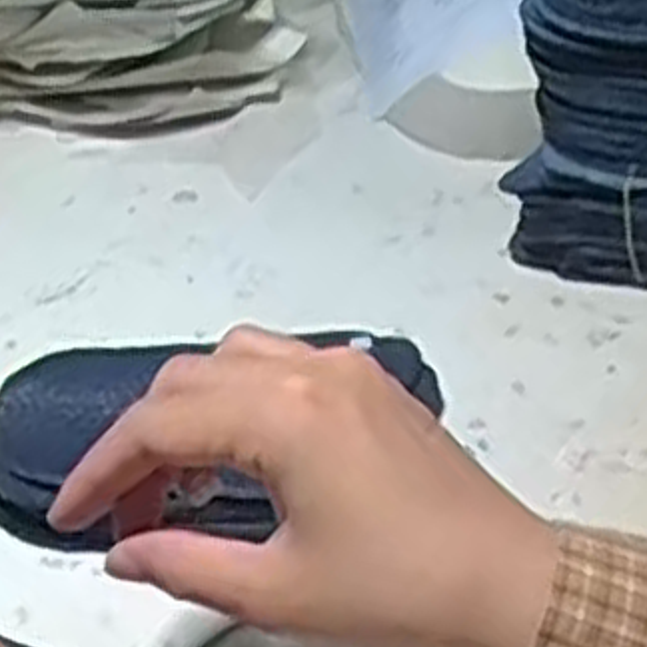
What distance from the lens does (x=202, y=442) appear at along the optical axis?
1.091ft

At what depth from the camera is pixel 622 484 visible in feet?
1.51

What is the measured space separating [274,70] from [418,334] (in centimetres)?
19.2

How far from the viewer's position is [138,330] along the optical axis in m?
0.54

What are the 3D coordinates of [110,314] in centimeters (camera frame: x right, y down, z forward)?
(-8.4, -0.3, 54.7)

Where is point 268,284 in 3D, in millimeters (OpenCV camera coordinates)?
(-22, -16, 556)

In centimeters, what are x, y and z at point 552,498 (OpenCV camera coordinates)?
(7.7, 5.9, 45.8)

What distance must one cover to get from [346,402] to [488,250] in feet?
0.79

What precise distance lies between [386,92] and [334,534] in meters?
0.35

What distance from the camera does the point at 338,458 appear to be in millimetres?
321

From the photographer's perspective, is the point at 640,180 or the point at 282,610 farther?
the point at 640,180

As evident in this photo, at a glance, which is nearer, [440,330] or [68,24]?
[440,330]

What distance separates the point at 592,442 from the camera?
47.6cm

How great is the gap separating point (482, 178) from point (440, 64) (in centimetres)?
6.1

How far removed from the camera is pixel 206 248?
576 mm

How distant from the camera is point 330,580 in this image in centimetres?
32.2

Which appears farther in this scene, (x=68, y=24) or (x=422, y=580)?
(x=68, y=24)

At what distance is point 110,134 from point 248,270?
0.12 meters

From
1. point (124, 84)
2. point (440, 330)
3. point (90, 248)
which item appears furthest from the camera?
point (124, 84)

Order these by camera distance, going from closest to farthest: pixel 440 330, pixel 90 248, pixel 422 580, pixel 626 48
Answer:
pixel 422 580, pixel 626 48, pixel 440 330, pixel 90 248

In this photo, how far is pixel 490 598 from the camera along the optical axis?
31.6cm

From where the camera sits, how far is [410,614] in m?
0.32

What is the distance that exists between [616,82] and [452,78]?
0.465ft
